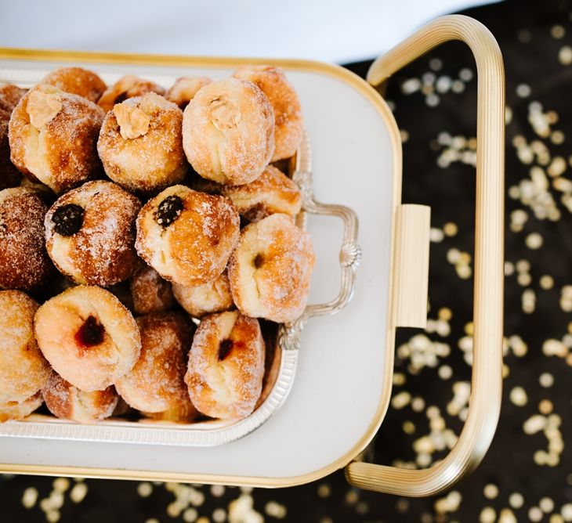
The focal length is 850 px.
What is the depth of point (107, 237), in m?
0.583
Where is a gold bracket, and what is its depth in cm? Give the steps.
Position in the image: (483, 261)
Opposite edges: (451, 485), (475, 23)
Size in pixels = sqrt((475 - 451)^2 + (485 - 23)^2) = 463 px
Physical size ≈ 34.5 cm
Depth = focal length * physical size / size in pixels = 850 * 34.5 / 463 = 63.3 cm
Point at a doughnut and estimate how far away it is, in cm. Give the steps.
Position in the image: (272, 269)
Opposite edges: (267, 319), (276, 214)
Size in pixels = sqrt((276 - 267)^2 + (319 - 214)^2) = 105 px
Physical size ≈ 7.8 cm
Depth = focal length * physical size / size in pixels = 850 * 7.8 / 105 = 63.1 cm
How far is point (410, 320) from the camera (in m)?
0.700
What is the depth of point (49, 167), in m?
0.595
